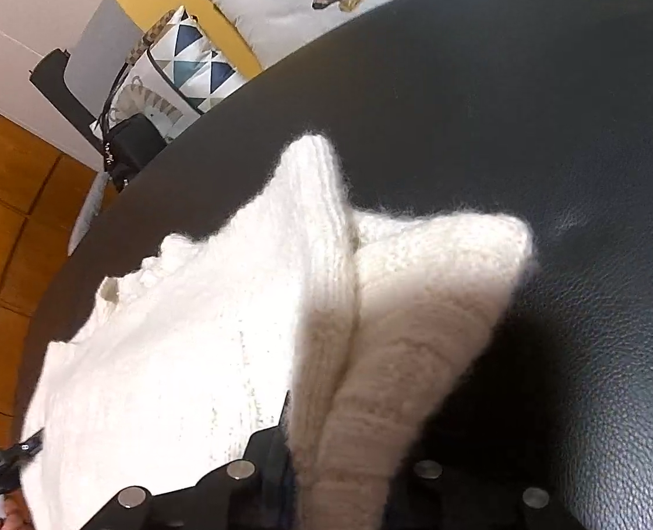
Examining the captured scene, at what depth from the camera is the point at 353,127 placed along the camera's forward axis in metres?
0.204

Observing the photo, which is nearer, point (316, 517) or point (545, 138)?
point (316, 517)

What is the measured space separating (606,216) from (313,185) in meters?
0.119

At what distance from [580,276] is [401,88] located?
0.152m

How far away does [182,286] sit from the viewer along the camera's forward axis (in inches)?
7.68

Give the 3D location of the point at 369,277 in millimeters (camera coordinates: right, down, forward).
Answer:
(14, 4, 118)

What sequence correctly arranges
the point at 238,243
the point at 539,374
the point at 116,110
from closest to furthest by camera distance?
the point at 539,374
the point at 238,243
the point at 116,110

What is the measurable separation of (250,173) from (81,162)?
5.379ft

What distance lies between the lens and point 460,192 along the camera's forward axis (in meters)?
0.142

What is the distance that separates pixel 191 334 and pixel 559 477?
160mm

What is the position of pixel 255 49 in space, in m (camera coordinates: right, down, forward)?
(-0.160, -0.495, 0.691)

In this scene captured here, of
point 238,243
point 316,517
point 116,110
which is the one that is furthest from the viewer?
point 116,110

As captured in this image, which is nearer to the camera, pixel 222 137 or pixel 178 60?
pixel 222 137

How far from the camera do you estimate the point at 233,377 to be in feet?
0.417

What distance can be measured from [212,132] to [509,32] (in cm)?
29.1

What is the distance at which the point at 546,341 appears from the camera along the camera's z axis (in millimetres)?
98

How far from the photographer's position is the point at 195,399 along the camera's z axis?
5.26 inches

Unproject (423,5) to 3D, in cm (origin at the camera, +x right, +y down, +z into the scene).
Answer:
(7.9, -22.3, 23.5)

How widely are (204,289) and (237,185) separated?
106 millimetres

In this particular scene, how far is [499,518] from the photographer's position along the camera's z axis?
0.179 feet

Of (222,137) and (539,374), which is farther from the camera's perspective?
(222,137)

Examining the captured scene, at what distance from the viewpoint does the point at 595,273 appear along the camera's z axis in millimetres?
97

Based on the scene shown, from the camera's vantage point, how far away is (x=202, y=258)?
19.8 centimetres
